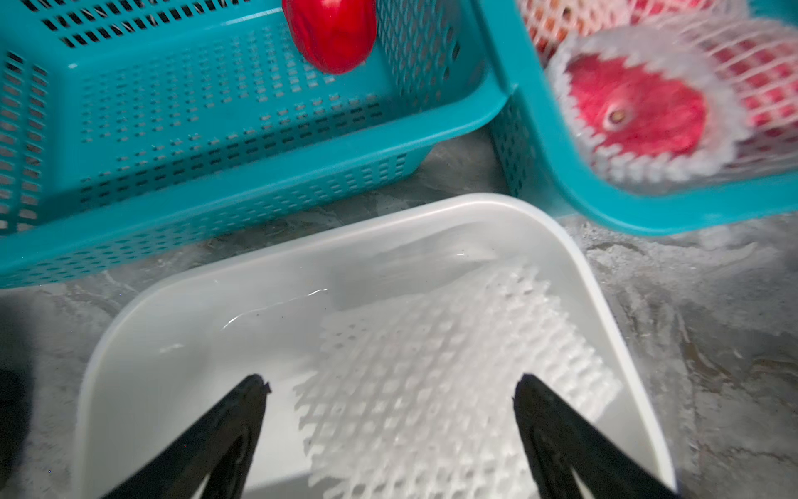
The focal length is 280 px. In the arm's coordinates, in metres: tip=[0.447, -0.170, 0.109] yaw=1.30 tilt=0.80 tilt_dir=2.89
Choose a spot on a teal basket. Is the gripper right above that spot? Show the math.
Teal basket: at (176, 130)
Spot straight below the gripper: (397, 366)
Offset right in the picture: about -0.186 m
Offset up in the picture: about 0.173 m
Picture right, in the arm's axes = (cos(yaw), sin(yaw)) = (cos(1.30), sin(1.30)) = (0.267, 0.964)
Picture up, in the arm's axes = (-sin(yaw), cos(yaw)) = (-0.964, 0.267)
Move = offset right * picture right + offset up * picture up = -0.186 * (0.267, 0.964) + 0.173 * (-0.964, 0.267) = (-0.216, -0.133) m
Target = tip + move = (0.447, -0.170) + (-0.216, -0.133) = (0.231, -0.303) m
Length of the move = sqrt((-0.216)^2 + (-0.133)^2) = 0.254 m
Lined up (within 0.02 m)? 0.254 >= 0.02, so no
